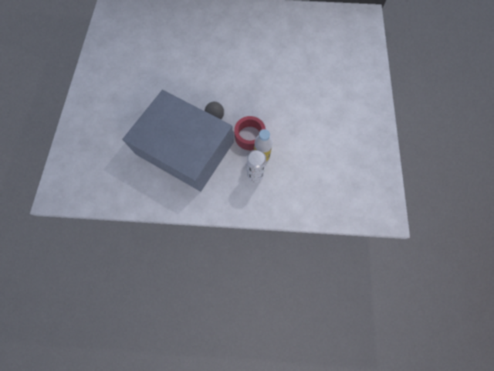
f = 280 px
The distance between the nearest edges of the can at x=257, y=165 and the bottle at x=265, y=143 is 15 millimetres.
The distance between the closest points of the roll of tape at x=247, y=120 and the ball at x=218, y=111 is 57 millimetres.
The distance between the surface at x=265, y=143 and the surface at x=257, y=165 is 72 millimetres.
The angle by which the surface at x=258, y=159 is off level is 1 deg.
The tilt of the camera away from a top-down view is 18 deg.
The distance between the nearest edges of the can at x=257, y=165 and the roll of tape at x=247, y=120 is 62 millimetres.
